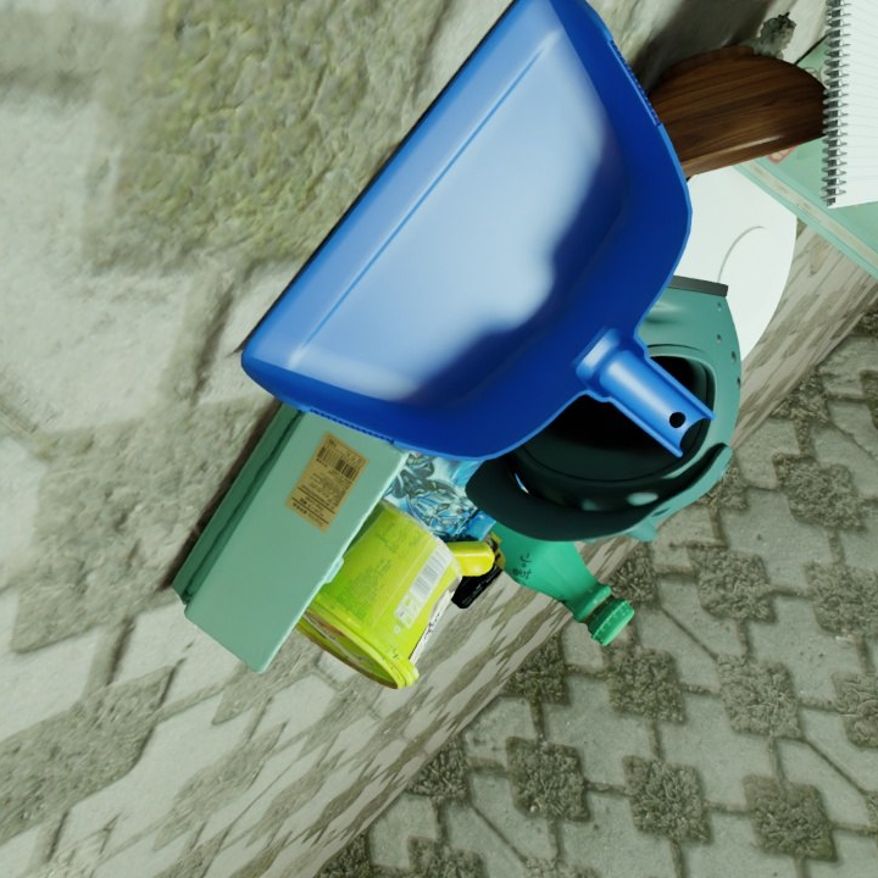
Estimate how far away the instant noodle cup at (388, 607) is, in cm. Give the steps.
Edges: (436, 537), (349, 666)
Physical size ≈ 11.4 cm
Size in pixels = √((436 - 349)² + (666 - 537)²) = 156 px
Focal length ≈ 1120 px
Distance from the camera = focal length × physical size / size in pixels = 1120 × 11.4 / 156 = 81.8 cm
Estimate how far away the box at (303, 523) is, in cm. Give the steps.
Edges: (349, 427), (214, 640)
Physical size ≈ 15.9 cm
Size in pixels = √((349 - 214)² + (640 - 427)²) = 252 px
Distance from the camera = focal length × physical size / size in pixels = 1120 × 15.9 / 252 = 70.7 cm
